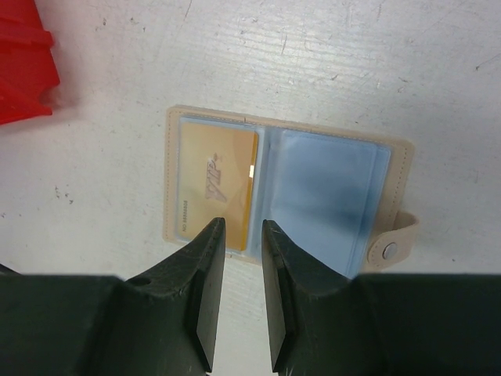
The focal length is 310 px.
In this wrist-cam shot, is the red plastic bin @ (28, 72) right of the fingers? Nope
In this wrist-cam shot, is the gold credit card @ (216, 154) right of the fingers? Nope
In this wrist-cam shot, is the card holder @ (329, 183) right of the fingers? Yep
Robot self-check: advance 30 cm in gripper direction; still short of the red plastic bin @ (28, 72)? Nope
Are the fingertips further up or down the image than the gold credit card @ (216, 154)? Down
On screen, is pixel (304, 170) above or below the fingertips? Above
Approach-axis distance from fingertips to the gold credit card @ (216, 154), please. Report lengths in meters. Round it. 0.07 m
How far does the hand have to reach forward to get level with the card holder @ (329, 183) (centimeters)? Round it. 4 cm
